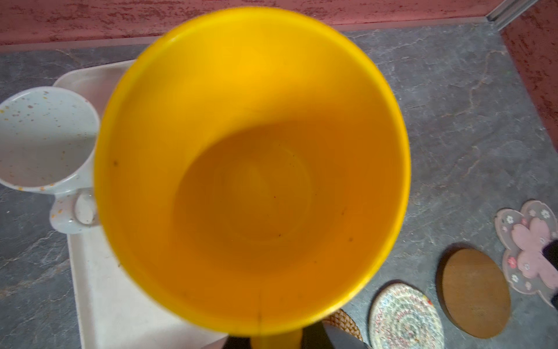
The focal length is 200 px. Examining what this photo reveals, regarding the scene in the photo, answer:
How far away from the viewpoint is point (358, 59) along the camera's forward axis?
0.178 ft

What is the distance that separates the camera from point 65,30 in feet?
0.99

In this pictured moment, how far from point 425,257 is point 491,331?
0.12m

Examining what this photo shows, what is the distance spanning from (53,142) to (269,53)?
0.29 metres

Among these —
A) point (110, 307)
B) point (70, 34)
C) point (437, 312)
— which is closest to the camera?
point (110, 307)

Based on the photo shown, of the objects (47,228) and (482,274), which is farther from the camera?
(482,274)

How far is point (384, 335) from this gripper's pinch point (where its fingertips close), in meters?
0.26

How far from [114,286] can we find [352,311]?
0.30 meters

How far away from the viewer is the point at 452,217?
1.033ft

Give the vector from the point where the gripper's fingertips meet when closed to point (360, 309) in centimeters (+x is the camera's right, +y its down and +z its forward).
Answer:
(11.4, 12.2, 17.2)

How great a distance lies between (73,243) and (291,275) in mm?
293

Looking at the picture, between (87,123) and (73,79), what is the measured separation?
0.358ft

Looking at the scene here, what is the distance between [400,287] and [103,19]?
0.57m

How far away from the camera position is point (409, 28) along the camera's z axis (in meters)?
0.40

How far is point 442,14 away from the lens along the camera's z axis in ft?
1.41

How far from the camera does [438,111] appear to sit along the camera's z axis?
1.175 ft

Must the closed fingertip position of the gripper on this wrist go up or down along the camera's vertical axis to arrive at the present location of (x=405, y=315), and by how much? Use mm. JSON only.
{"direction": "down", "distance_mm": 130}

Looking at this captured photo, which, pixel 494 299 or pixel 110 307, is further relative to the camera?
pixel 494 299

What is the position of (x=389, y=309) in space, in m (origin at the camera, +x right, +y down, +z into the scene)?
(0.153, 0.173, 0.265)

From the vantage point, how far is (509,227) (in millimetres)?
323

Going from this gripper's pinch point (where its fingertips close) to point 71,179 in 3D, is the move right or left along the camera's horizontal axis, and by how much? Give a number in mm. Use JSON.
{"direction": "left", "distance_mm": 174}

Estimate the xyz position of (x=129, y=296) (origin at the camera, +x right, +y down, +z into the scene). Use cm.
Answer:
(-17.5, 13.7, 23.2)

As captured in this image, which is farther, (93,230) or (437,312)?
(437,312)

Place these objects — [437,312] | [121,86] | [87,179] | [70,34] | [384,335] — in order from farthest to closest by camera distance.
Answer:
[70,34], [437,312], [384,335], [87,179], [121,86]

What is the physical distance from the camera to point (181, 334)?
23.1cm

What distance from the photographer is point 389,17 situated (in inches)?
15.73

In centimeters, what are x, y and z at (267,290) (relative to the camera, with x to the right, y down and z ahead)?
(-0.3, 4.0, 7.1)
